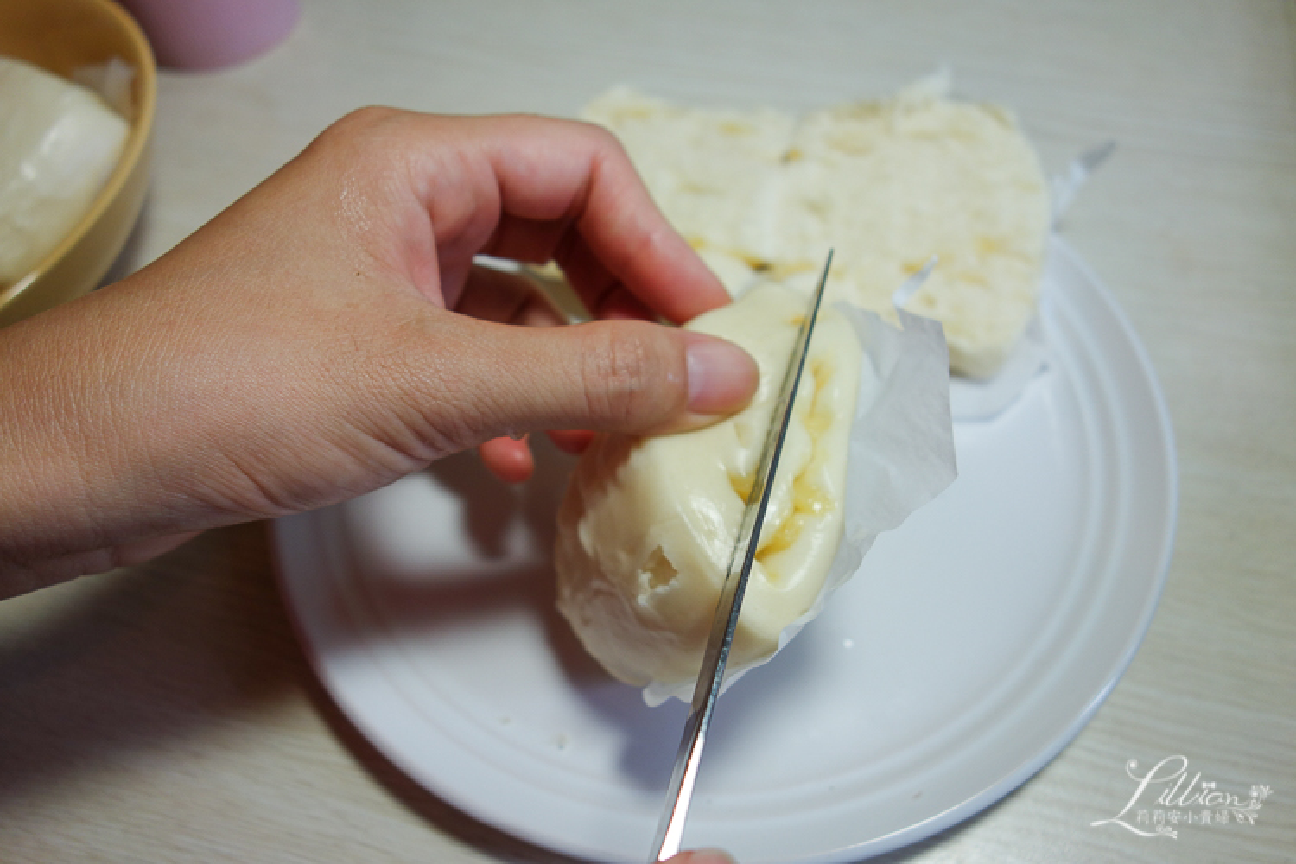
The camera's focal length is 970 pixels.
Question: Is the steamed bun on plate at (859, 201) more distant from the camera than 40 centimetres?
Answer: nope

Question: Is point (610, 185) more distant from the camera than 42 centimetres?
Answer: nope

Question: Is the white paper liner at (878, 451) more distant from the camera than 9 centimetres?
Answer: yep

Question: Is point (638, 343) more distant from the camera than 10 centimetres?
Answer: yep

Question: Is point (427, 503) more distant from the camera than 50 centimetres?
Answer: nope

